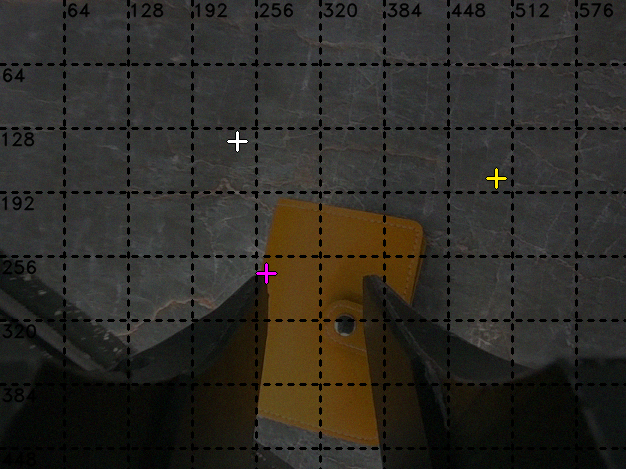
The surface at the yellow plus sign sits 19.7cm from the camera.
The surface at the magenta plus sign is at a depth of 19.9cm.
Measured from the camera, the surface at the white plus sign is 23.2cm away.
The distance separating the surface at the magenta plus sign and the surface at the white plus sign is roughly 7.9cm.
